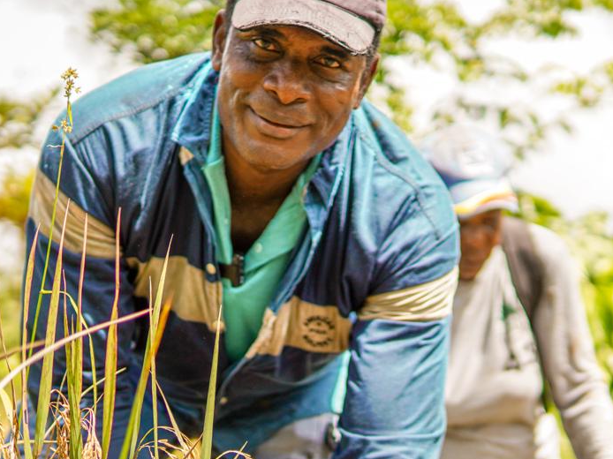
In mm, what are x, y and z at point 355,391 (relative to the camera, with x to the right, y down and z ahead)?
(109, 359, 2184)

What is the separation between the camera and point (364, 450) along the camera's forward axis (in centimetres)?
216

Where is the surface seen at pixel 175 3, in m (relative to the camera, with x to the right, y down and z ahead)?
(-0.63, -1.08, 4.83)

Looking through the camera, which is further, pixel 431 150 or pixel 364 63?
pixel 431 150

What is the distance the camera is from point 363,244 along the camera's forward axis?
216 centimetres

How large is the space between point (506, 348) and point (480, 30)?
111 inches

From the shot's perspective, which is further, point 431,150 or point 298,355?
point 431,150

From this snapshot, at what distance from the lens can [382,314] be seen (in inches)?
87.0

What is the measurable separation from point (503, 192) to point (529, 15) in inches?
109

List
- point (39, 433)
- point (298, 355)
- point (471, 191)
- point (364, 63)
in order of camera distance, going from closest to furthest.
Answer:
point (39, 433) < point (364, 63) < point (298, 355) < point (471, 191)

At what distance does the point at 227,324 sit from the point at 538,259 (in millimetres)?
1264

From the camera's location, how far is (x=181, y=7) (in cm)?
482

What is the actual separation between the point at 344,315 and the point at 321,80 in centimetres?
60

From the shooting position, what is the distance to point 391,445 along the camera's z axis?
2149mm

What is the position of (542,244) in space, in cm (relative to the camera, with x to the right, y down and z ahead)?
(77, 5, 321)

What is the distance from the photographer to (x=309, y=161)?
2.22 m

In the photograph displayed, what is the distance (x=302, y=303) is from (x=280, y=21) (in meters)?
0.69

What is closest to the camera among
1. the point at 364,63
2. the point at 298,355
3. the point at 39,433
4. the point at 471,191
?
the point at 39,433

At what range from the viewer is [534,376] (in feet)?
10.8

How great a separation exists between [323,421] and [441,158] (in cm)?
104

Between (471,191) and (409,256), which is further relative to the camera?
(471,191)

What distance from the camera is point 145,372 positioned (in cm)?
129

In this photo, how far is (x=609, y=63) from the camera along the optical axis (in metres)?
5.53
